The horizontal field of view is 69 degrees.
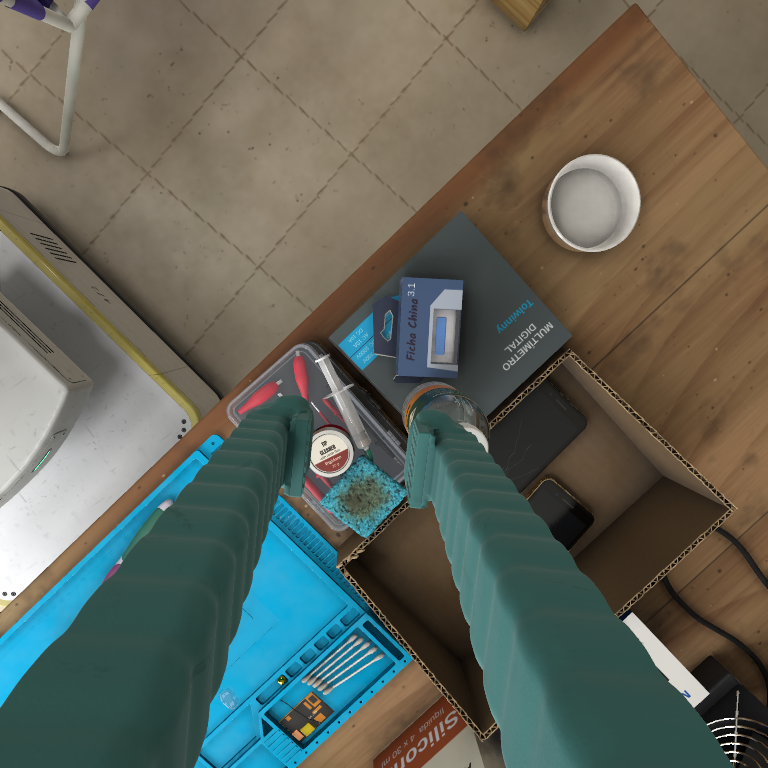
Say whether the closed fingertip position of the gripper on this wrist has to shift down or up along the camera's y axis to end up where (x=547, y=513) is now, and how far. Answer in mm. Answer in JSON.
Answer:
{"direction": "down", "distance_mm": 93}

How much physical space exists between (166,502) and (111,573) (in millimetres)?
83

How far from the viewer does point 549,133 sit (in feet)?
1.727

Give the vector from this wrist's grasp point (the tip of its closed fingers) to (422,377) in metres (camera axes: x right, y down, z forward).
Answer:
(0.047, -0.040, 0.197)

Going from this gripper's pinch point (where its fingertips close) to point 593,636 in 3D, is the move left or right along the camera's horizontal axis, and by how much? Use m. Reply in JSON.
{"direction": "right", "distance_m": 0.052}

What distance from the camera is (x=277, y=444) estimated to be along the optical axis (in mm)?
233

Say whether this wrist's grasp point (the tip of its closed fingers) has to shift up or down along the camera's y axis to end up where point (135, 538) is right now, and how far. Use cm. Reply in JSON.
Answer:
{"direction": "down", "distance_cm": 11.1}

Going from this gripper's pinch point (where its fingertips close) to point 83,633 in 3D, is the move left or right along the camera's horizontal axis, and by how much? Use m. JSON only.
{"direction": "left", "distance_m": 0.035}

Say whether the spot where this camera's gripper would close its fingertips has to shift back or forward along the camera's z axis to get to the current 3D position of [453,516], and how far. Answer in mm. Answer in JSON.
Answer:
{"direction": "back", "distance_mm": 100}

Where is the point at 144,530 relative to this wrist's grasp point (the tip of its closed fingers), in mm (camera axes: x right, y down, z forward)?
(-212, 103, 228)

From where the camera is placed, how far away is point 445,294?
1.519 feet

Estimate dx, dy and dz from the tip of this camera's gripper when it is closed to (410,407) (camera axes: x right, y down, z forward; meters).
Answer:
(0.034, -0.016, 0.147)

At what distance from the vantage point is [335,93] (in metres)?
1.223

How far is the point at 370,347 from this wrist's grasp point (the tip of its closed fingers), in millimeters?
205

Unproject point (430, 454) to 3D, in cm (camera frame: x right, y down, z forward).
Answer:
(2.2, 3.4, 26.9)

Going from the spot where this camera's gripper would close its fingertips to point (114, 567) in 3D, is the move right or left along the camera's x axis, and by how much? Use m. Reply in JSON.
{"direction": "left", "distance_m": 0.240}

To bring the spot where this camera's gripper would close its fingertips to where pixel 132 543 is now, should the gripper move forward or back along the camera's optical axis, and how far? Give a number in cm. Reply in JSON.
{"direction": "forward", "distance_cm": 22.8}

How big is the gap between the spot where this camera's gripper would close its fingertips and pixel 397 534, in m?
0.282
